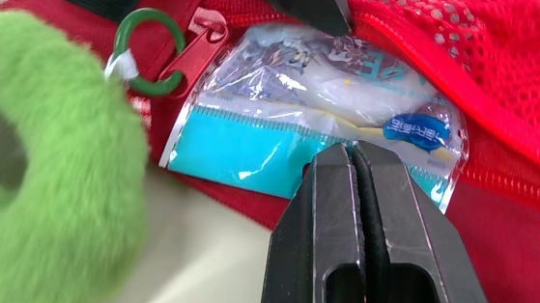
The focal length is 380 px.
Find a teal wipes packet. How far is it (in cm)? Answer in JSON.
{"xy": [295, 92], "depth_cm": 11.0}
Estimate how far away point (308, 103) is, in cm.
10.8
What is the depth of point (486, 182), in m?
0.10
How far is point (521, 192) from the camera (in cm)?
9.4
